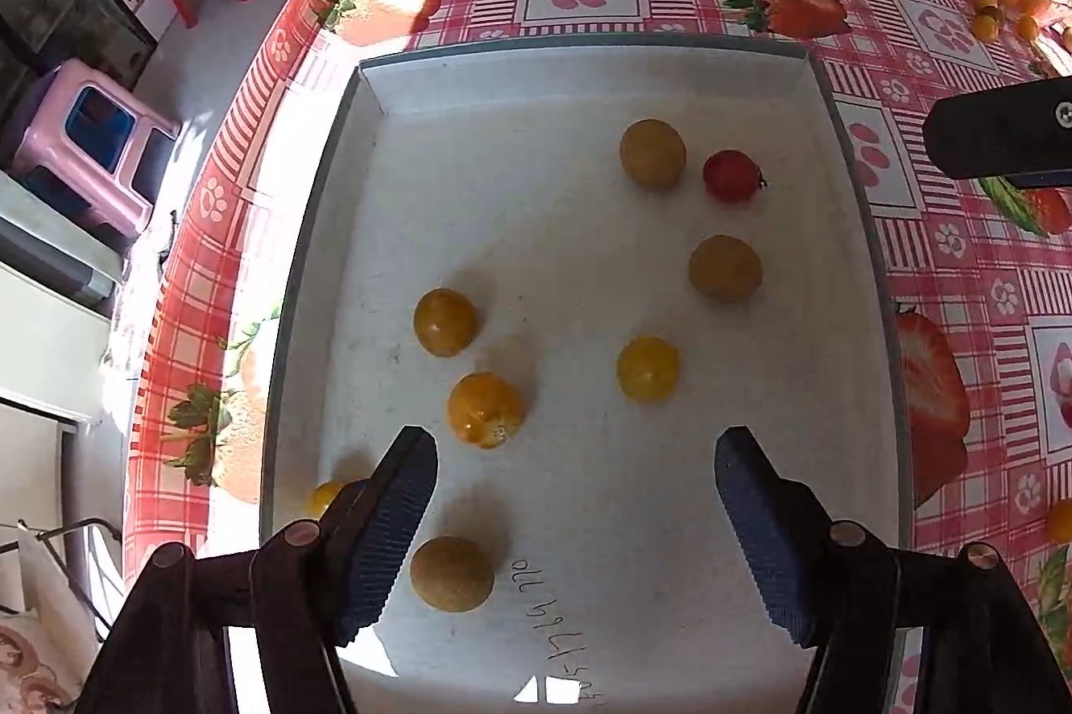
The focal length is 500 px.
[request] For reaching the yellow cherry tomato seen at (x=482, y=406), does the red cherry tomato seen at (x=733, y=177) go up or down in the picture?
1: down
2: up
[reply] 1
[request] In relation to the yellow cherry tomato seen at (x=482, y=406), is the red cherry tomato seen at (x=733, y=177) right or left in the image?
1: left
2: right
[reply] 2
[request] Can you tell me if the yellow cherry tomato seen at (x=482, y=406) is too wide for a gripper that opens to 0.05 m?
1: Yes
2: No
[reply] 2
[request] Relative to the red cherry tomato seen at (x=733, y=177), which way is the white tray seen at (x=473, y=163) in the photo: right or left?
1: left
2: right
[reply] 1
[request] If the robot picked up the white tray seen at (x=473, y=163) and carried it over to the yellow cherry tomato seen at (x=482, y=406), would it move up or down in the image?
1: down
2: up
[reply] 1
